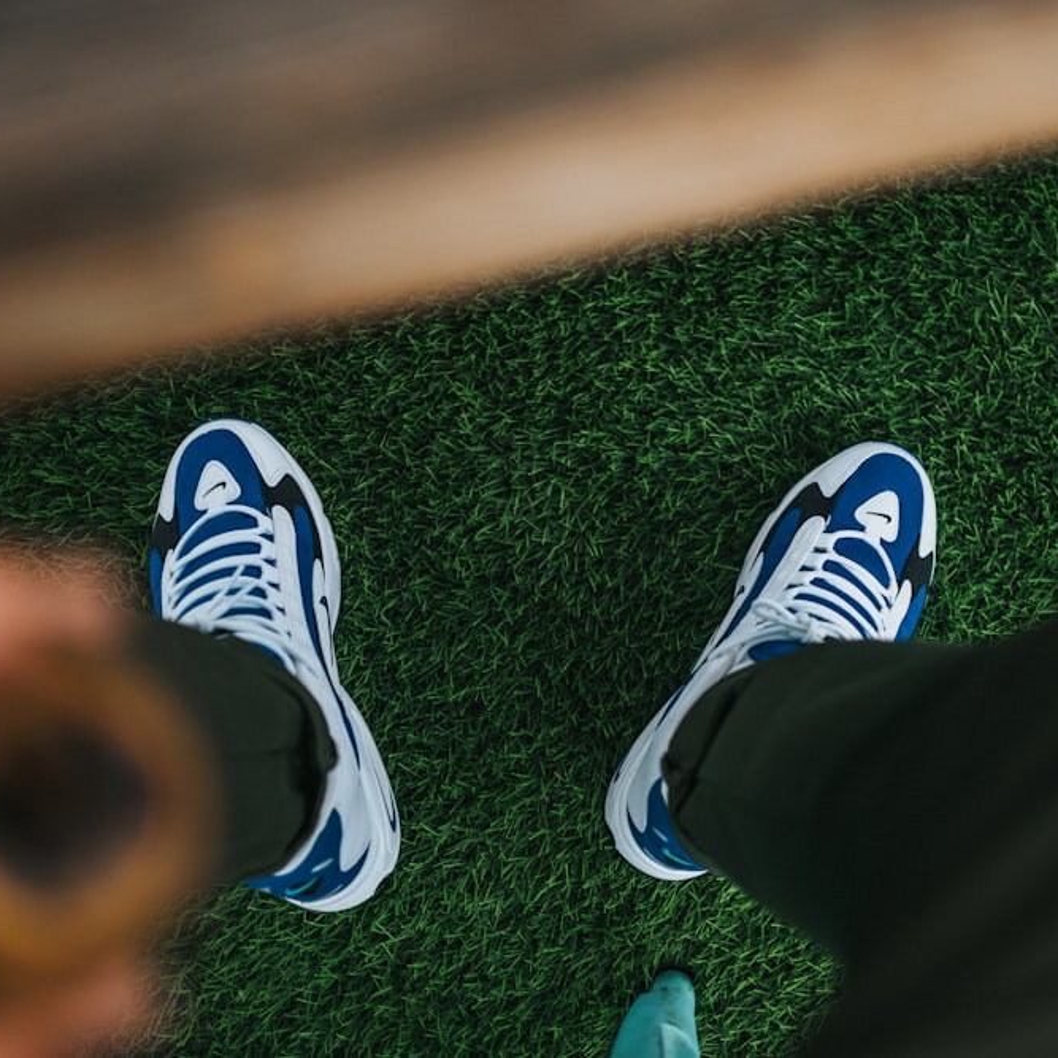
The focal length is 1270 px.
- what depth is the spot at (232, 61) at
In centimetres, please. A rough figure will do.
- Looks like 69 centimetres.
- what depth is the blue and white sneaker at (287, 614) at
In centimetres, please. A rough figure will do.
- Looks like 70 centimetres.
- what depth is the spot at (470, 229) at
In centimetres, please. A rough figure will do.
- Looks like 72 centimetres.
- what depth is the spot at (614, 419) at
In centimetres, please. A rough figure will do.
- Looks like 74 centimetres.
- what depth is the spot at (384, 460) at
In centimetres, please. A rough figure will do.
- Looks like 74 centimetres.
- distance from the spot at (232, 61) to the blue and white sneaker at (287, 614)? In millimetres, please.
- Best guess: 302 millimetres.
